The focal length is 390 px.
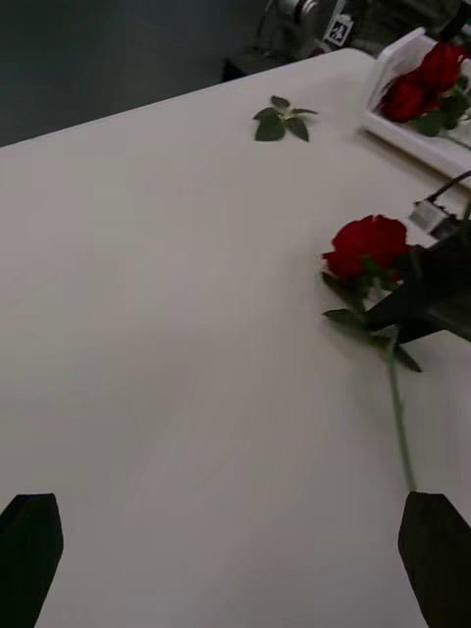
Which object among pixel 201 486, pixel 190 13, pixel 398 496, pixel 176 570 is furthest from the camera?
pixel 190 13

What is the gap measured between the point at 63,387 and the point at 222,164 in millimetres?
360

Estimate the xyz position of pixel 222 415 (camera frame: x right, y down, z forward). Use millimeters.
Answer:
(-9, 82, 312)

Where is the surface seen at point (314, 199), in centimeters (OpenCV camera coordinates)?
(11.1, -15.7, 52.5)

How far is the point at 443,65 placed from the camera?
653 mm

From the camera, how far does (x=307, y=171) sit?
1.847ft

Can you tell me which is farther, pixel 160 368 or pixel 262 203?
pixel 262 203

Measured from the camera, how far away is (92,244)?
379 millimetres

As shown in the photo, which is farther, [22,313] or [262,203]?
[262,203]

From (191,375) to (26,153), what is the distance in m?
0.324

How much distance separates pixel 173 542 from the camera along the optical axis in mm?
252

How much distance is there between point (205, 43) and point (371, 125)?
2662 mm

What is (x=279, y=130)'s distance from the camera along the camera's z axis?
602 mm

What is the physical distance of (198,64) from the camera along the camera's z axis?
8.230ft

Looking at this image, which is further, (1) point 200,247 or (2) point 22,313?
(1) point 200,247

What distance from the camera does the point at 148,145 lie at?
498 millimetres

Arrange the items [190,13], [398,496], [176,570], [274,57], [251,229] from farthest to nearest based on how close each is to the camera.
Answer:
[190,13] → [274,57] → [251,229] → [398,496] → [176,570]

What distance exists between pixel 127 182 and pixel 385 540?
434 millimetres

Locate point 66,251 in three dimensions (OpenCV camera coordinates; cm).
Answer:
(-16.0, -6.0, 36.6)

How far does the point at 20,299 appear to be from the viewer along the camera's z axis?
0.324 m

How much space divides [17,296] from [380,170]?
563 mm

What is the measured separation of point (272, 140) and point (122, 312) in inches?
15.43

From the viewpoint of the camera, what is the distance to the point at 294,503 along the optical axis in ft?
0.939
